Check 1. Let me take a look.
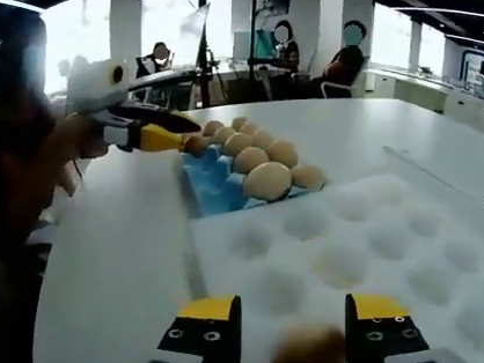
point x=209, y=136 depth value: 396 mm
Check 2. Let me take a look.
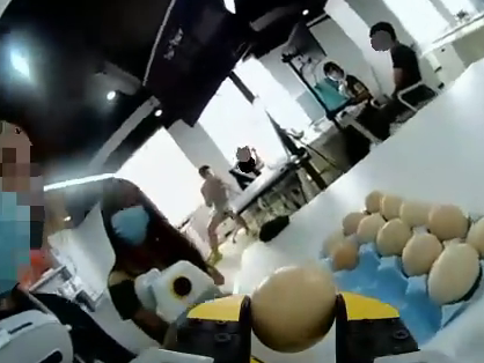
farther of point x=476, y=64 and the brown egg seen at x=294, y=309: point x=476, y=64
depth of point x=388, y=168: 481 mm
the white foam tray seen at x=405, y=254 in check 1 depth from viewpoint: 155 mm
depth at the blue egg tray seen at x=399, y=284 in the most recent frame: 181 mm
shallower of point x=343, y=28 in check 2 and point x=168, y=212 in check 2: point x=343, y=28 in check 2
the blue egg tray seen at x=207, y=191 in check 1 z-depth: 264 mm
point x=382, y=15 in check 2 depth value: 3111 mm
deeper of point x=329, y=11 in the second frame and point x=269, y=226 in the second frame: point x=329, y=11 in the second frame
